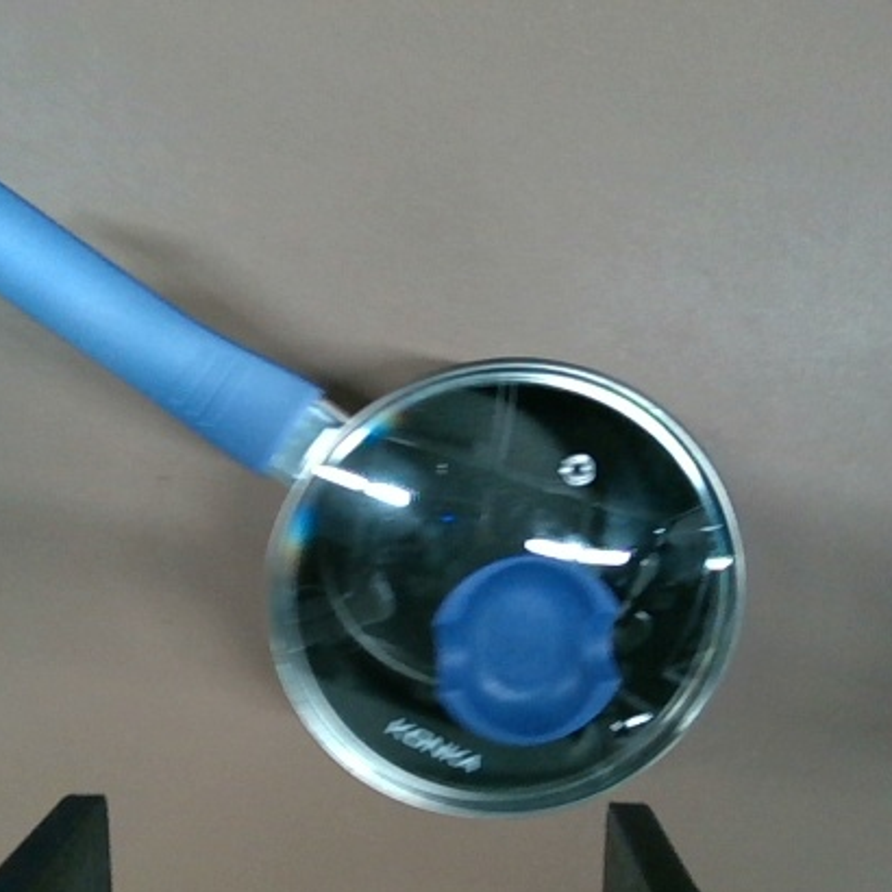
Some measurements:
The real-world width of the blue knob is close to 0.052 m.
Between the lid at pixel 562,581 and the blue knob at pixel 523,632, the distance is 0.019 m.
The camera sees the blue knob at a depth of 0.255 m.
